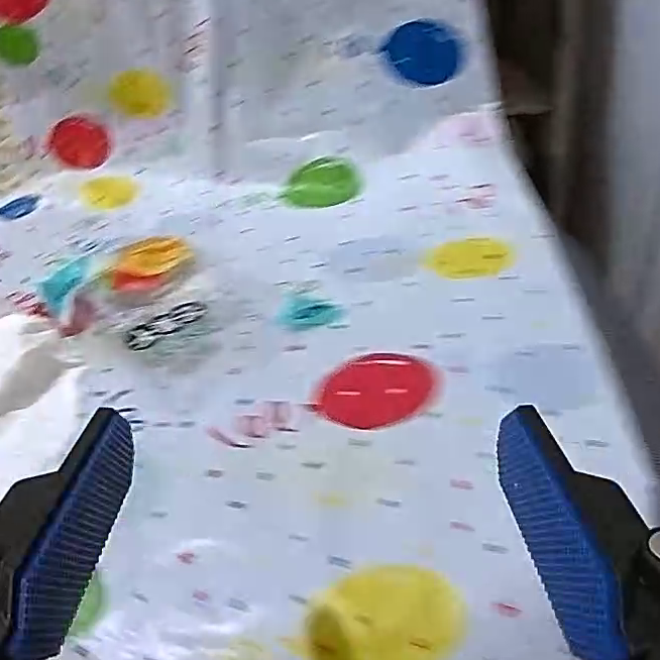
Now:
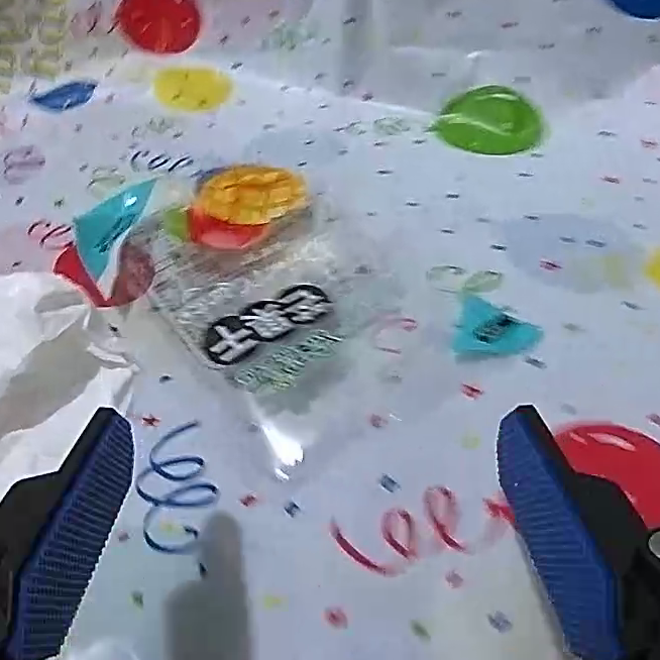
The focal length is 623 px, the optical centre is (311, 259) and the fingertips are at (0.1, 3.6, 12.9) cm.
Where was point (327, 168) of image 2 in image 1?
[207, 233]
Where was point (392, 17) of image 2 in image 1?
[244, 121]
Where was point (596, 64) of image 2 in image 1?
[397, 127]
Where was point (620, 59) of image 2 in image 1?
[415, 120]
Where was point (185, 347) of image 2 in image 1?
[117, 346]
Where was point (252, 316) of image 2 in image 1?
[156, 322]
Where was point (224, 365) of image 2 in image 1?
[139, 350]
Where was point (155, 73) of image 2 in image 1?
[82, 183]
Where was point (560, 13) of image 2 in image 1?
[366, 95]
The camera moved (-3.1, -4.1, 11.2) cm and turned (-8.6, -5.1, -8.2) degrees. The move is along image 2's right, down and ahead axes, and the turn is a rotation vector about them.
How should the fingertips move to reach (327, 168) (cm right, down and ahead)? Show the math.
In image 1: (207, 233)
Lens distortion: small
Without the rotation = (207, 233) rotated by (8.6, 5.1, 8.2) degrees = (273, 128)
Parallax in x = 273 - 327 = -54 px
Pixels from centre = 273 - 311 = -38 px
Depth = (focal length · move right - pixels from centre · move ahead) / parallax = (623 · (-3.1) - (-38) · 11.2) / (-54) = (-1931.3 - (-425.6)) / (-54) = -1505.7 / (-54) = 27.9 cm
Right of the camera = (x - centre x) · depth / focal length = (327 - 311) · 27.9 / 623 = 0.7 cm
Down from the camera = (y - centre y) · depth / focal length = (168 - 259) · 27.9 / 623 = -4.1 cm
Offset = (right, down, depth) - fingertips = (0.7, -4.1, 27.9) - (0.1, 3.6, 12.9) = (0.6, -7.7, 15.0) cm
Would closing now pinch that exact spot? no
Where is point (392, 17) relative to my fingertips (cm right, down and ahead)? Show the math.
In image 1: (244, 121)
Lens distortion: too large to triangulate
Depth by eye ≈ 29.3 cm
Right of the camera ≈ 4.0 cm
Down from the camera ≈ -12.1 cm
Offset = (right, down, depth) - fingertips = (4.0, -12.1, 29.3) - (0.1, 3.6, 12.9) = (3.9, -15.7, 16.4) cm
Would closing now pinch that exact spot? no
